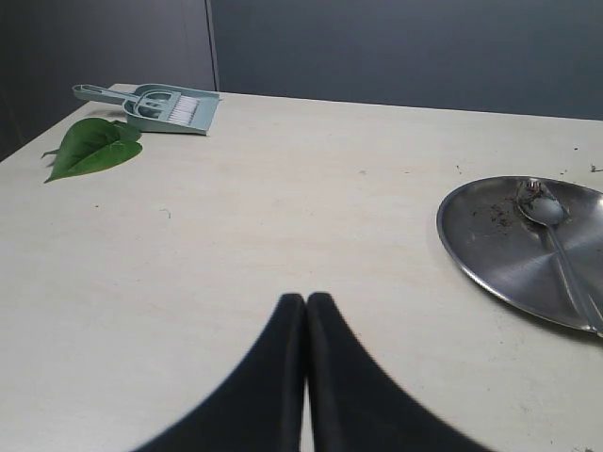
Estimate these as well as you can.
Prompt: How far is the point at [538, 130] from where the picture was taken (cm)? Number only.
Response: 61.4

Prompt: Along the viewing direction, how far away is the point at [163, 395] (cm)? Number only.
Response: 29.1

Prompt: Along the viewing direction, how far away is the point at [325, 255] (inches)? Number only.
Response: 15.8

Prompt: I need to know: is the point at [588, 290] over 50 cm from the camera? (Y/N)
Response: N

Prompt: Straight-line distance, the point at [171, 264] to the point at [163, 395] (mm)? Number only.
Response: 123

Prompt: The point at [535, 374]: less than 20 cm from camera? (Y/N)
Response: N

